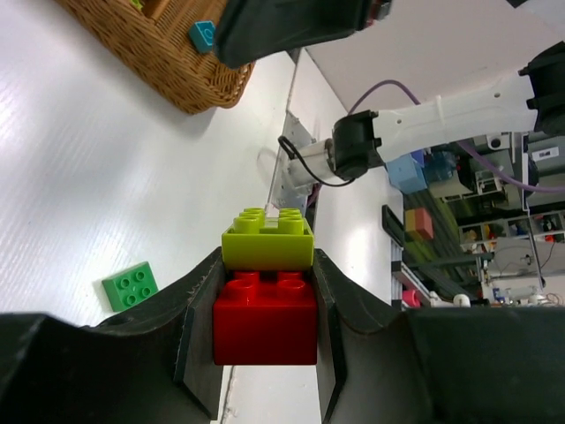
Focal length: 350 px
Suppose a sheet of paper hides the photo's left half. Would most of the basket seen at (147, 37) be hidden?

yes

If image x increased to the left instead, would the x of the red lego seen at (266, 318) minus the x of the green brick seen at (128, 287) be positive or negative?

negative

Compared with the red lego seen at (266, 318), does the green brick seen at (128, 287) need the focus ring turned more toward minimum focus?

no

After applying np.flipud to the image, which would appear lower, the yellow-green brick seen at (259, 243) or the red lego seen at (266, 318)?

the yellow-green brick

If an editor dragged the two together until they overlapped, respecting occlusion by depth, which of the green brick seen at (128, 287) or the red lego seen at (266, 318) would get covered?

the green brick

